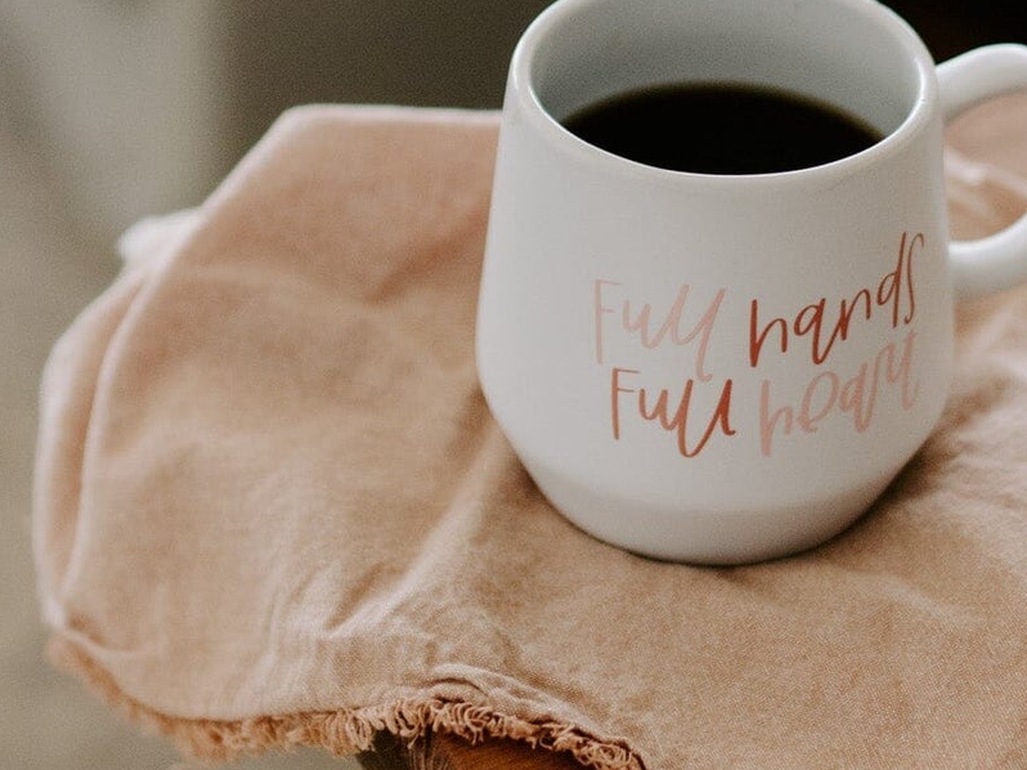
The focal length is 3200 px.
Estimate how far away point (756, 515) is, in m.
0.60
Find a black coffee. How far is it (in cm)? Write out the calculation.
Pixel: (722, 129)
Endpoints: (565, 122), (879, 135)
Size in pixels = √((879 - 565)² + (135 - 122)²) = 314 px
Real size ≈ 6.3 cm
Distance = focal length × real size / size in pixels = 3200 × 6.3 / 314 = 64.2 cm
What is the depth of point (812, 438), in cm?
59.7
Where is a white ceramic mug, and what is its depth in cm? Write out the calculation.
Pixel: (740, 274)
Endpoints: (578, 520), (893, 16)
Size in pixels = √((893 - 578)² + (520 - 16)²) = 594 px
Real size ≈ 11.2 cm
Distance = focal length × real size / size in pixels = 3200 × 11.2 / 594 = 60.3 cm
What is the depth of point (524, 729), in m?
0.59
